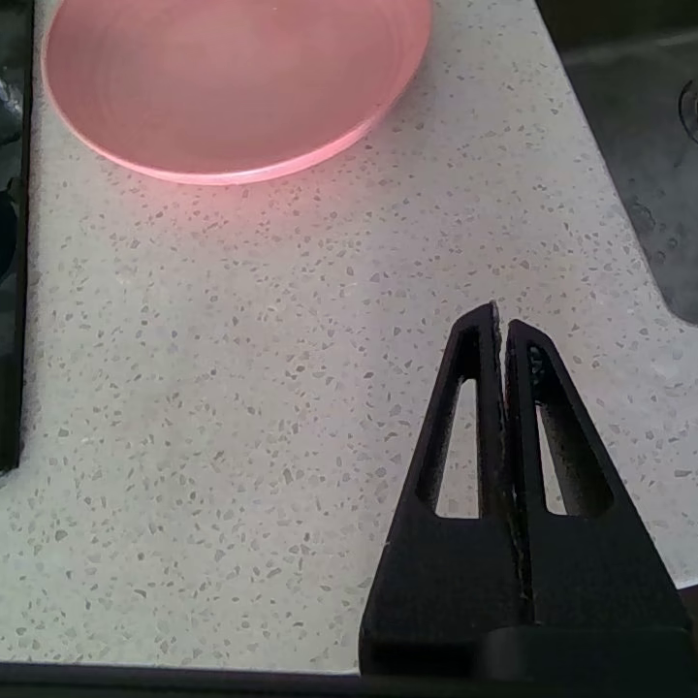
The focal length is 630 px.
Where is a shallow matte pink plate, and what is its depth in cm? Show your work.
Pixel: (215, 90)
Opposite edges: (48, 92), (401, 92)
Span in the image = 401 - 48 = 353 px
True span ≈ 17.3 cm
Distance from the camera = focal length * true span / span in the image = 630 * 17.3 / 353 = 30.9 cm
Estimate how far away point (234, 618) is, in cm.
23.9
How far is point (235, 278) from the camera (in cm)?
29.3
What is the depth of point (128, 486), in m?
0.26
